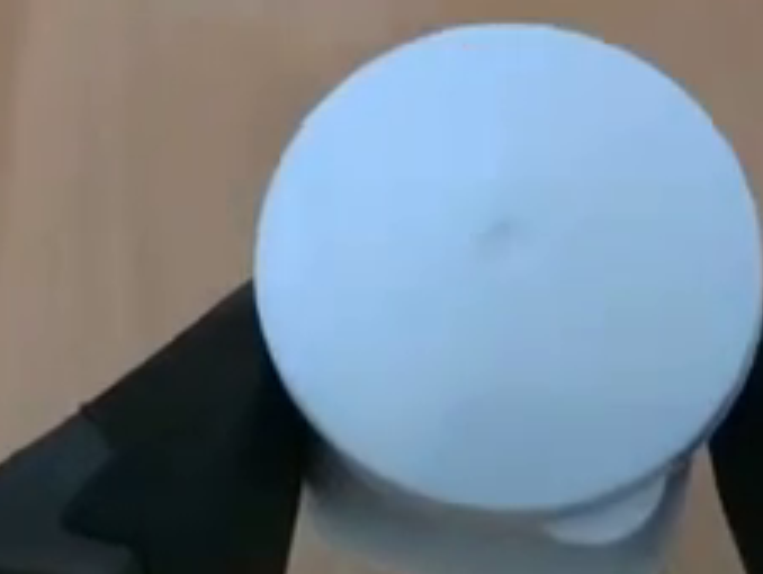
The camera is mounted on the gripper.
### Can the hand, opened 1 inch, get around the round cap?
No

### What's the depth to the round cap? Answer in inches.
~3.3 inches

